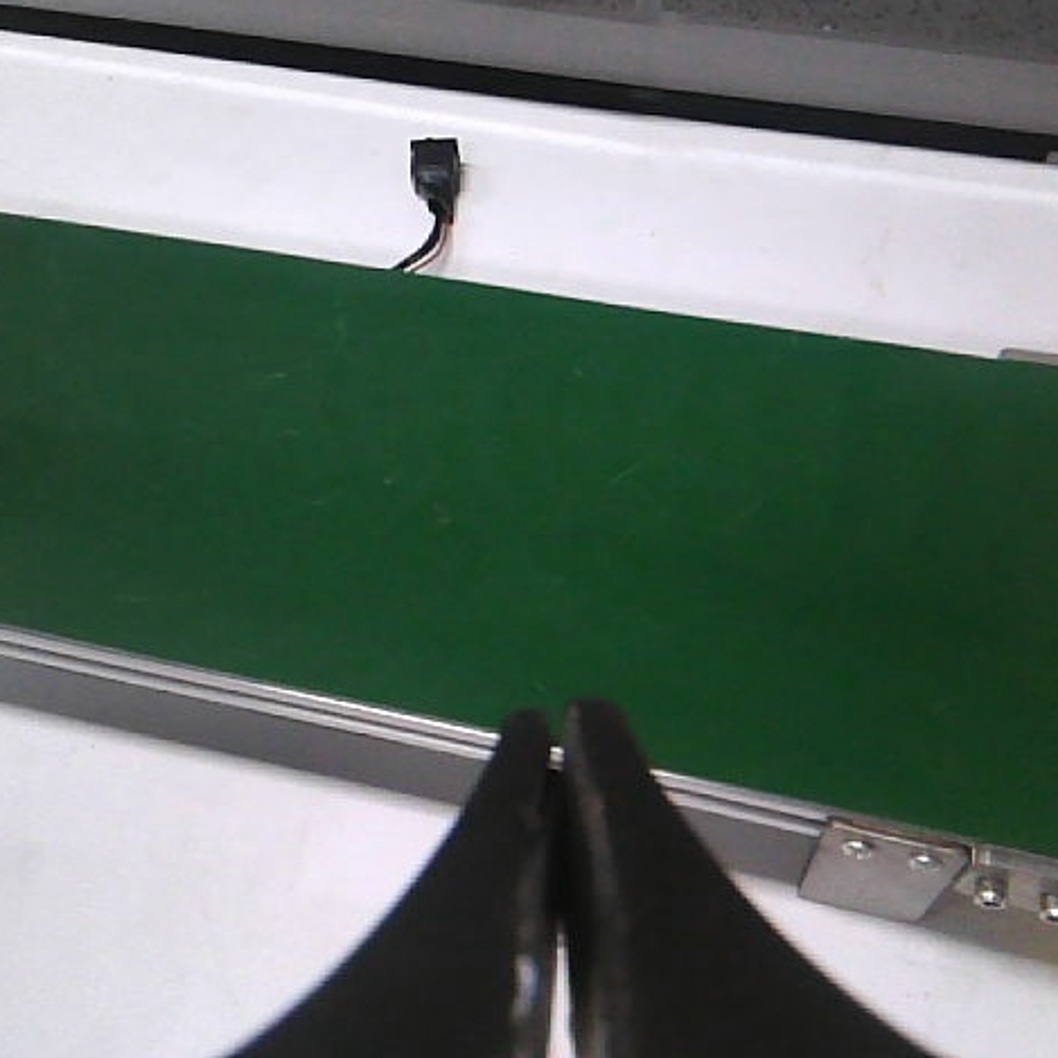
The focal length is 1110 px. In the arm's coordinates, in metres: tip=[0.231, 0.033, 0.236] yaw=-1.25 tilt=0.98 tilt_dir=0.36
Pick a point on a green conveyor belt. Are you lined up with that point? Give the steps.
Green conveyor belt: pixel (953, 594)
Going straight down, the gripper lands at: (633, 1054)
Offset right in the image ≈ 0.090 m
Offset up in the image ≈ 0.107 m
Image right, in the arm's axes = (cos(yaw), sin(yaw)) = (cos(-1.25), sin(-1.25)) = (0.315, -0.949)
Image up, in the arm's axes = (-sin(yaw), cos(yaw)) = (0.949, 0.315)
Move = offset right × image right + offset up × image up = 0.090 × (0.315, -0.949) + 0.107 × (0.949, 0.315) = (0.130, -0.052) m
Target = tip + move = (0.231, 0.033) + (0.130, -0.052) = (0.361, -0.019) m
Distance to move = √(0.130² + (-0.052)²) = 0.140 m
Lined up (within 0.02 m)? 0.140 ≥ 0.02, so no
